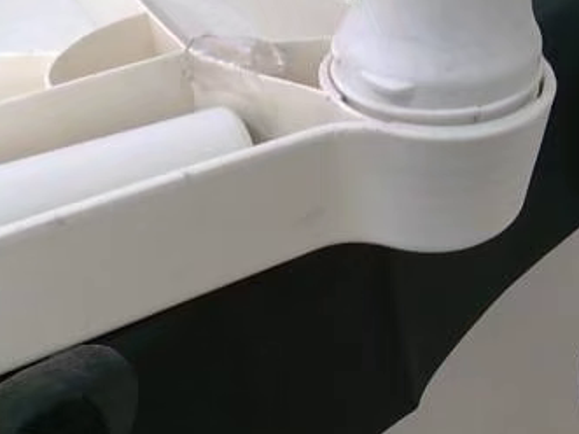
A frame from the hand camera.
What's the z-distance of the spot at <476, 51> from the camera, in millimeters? The camera is 177 millimeters from the spot at <476, 51>.
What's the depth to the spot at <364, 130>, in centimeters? Its depth is about 19.0 centimeters.
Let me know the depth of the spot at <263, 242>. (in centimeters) Close to 20.2 centimeters.
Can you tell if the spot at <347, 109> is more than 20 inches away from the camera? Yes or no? No.
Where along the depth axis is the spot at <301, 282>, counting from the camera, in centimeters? I'd estimate 22.4 centimeters.
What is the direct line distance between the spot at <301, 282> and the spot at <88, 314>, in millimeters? About 68 millimeters.
